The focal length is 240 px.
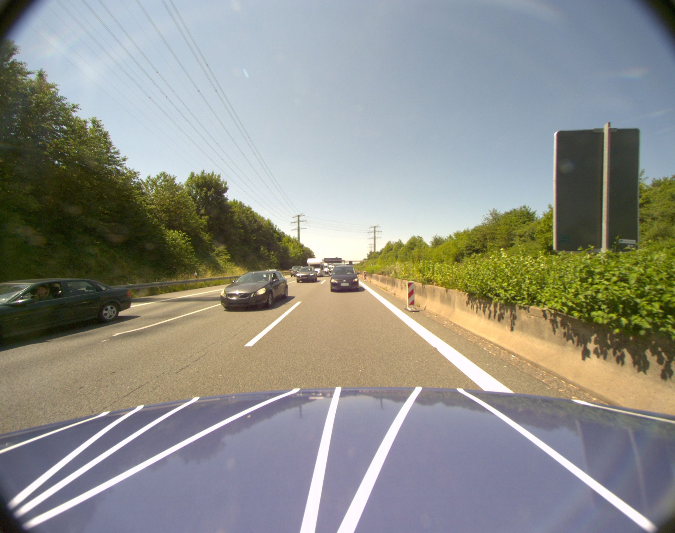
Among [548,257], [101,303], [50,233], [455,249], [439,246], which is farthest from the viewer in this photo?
[439,246]

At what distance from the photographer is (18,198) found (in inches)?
464

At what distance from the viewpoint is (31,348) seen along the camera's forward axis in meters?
5.42

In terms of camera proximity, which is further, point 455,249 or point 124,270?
point 455,249

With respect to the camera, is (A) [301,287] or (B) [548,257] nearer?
(B) [548,257]

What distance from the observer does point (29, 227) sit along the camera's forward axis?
14.7m

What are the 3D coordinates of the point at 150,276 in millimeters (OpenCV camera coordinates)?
(-15645, 580, 19670)

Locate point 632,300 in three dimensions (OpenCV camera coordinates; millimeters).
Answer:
(3000, 323, 2418)

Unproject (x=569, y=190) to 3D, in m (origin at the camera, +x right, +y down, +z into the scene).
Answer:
(3.73, -1.28, 3.84)

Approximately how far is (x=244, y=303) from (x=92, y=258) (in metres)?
16.9

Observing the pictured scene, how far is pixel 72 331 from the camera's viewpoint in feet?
22.5

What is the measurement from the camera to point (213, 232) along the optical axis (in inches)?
1615

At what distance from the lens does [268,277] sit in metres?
10.7

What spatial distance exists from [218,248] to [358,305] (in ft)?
110

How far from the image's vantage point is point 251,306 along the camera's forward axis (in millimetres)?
8521

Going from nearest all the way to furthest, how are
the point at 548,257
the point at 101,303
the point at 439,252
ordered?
the point at 548,257 → the point at 101,303 → the point at 439,252

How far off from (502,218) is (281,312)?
4835 centimetres

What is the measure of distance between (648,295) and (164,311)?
12.9m

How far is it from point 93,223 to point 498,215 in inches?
2127

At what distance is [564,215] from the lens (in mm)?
3834

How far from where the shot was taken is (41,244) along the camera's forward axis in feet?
49.6

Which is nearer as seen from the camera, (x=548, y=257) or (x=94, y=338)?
(x=548, y=257)

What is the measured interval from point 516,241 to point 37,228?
5183cm
